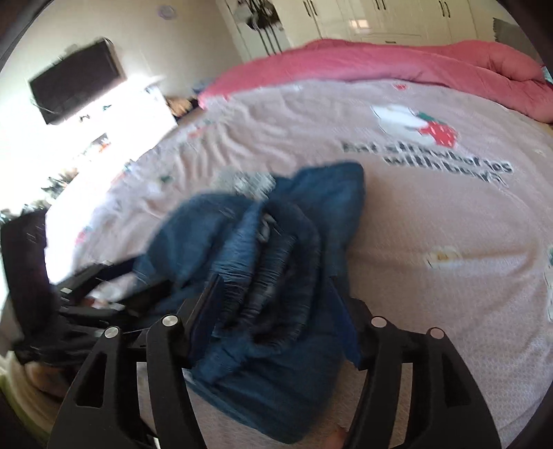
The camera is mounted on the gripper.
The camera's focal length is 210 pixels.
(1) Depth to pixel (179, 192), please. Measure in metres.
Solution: 0.329m
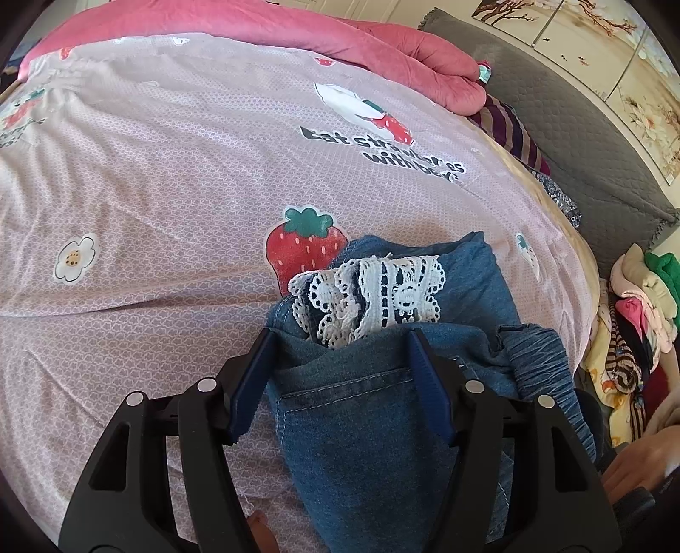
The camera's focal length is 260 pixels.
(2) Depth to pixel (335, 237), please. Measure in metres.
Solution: 0.176m
